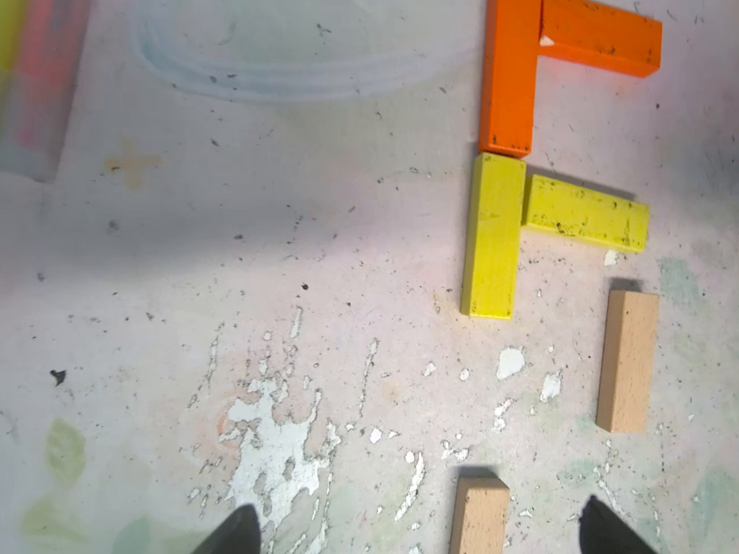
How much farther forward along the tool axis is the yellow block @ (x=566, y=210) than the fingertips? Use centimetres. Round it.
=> 17 centimetres
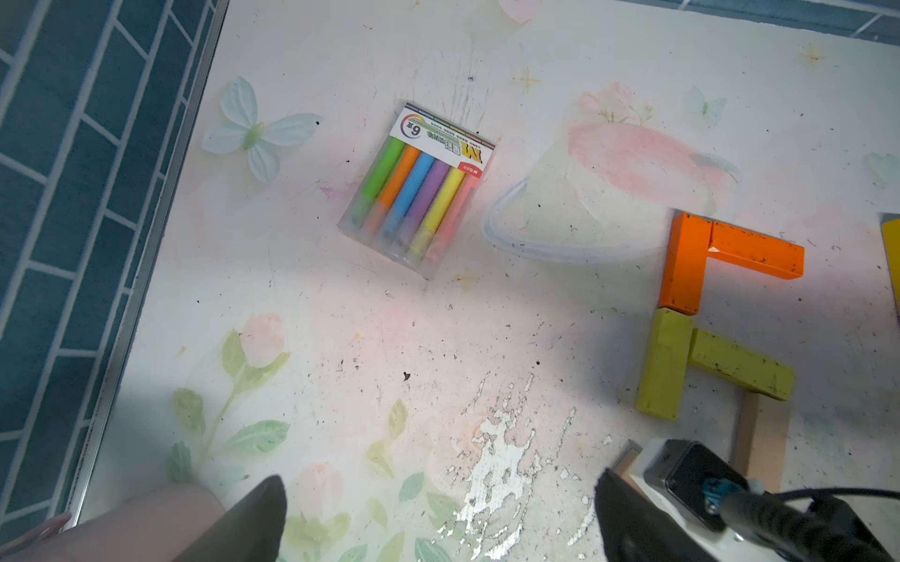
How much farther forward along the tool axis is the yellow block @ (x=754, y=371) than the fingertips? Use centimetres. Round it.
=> 16 centimetres
